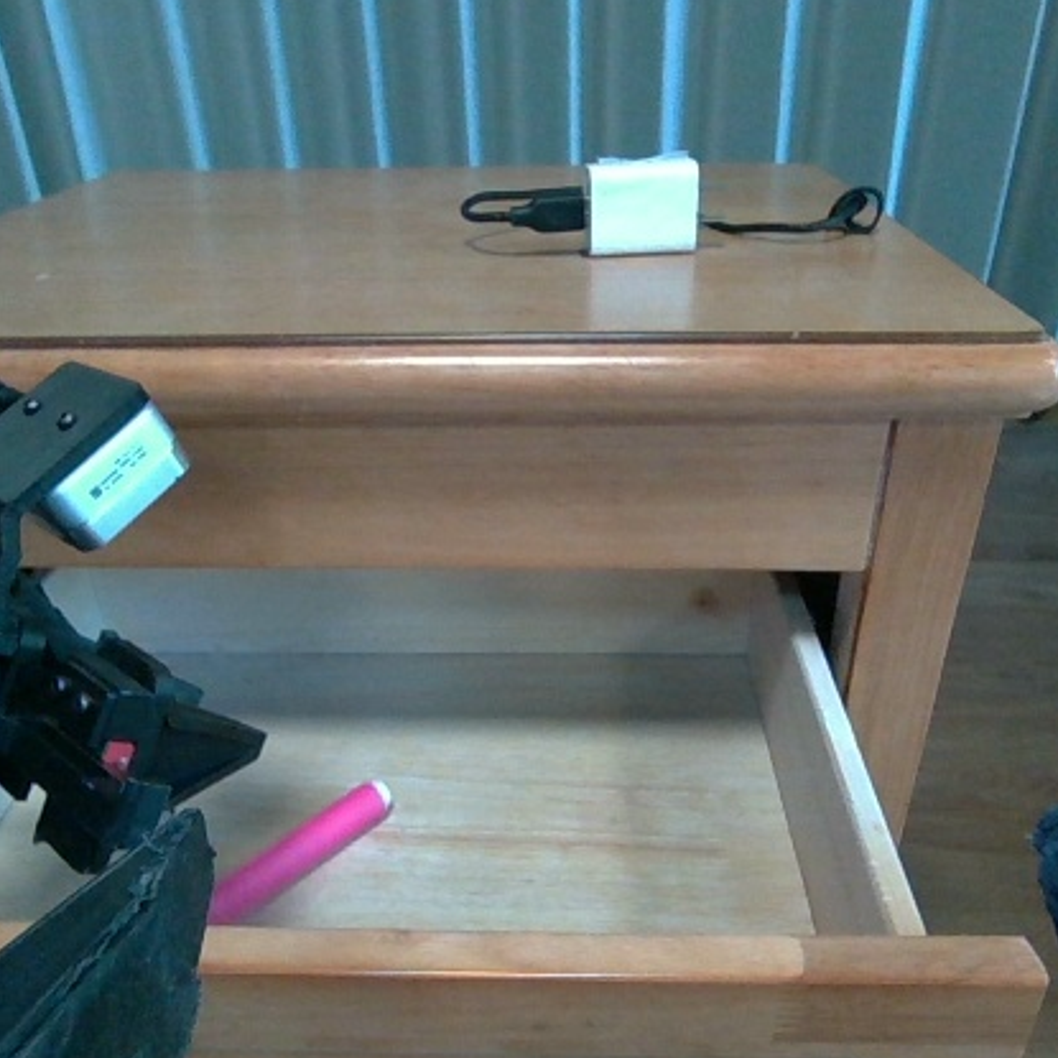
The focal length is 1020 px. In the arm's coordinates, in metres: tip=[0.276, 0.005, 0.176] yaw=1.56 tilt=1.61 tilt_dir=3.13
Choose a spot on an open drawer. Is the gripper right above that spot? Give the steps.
Open drawer: at (829, 776)
Spot straight below the gripper: below the image
Gap right in the image ≈ 0.092 m
Gap up in the image ≈ 0.210 m
Image right, in the arm's axes = (cos(yaw), sin(yaw)) = (cos(1.56), sin(1.56)) = (0.011, 1.000)
Image up, in the arm's axes = (-sin(yaw), cos(yaw)) = (-1.000, 0.011)
Move = gap right * image right + gap up * image up = 0.092 * (0.011, 1.000) + 0.210 * (-1.000, 0.011) = (-0.209, 0.094) m
Goal = tip + move = (0.276, 0.005) + (-0.209, 0.094) = (0.067, 0.099) m
Distance to move = sqrt((-0.209)^2 + 0.094^2) = 0.229 m
Lined up (within 0.02 m)? 0.229 >= 0.02, so no
